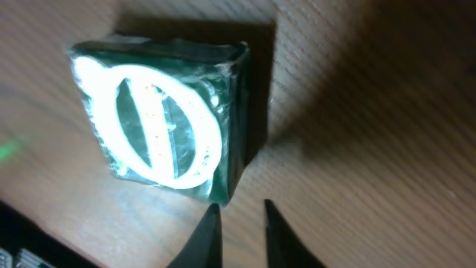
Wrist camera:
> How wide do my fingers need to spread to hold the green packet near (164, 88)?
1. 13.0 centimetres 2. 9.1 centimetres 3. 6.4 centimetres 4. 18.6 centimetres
3
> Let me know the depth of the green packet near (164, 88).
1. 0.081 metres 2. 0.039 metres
1
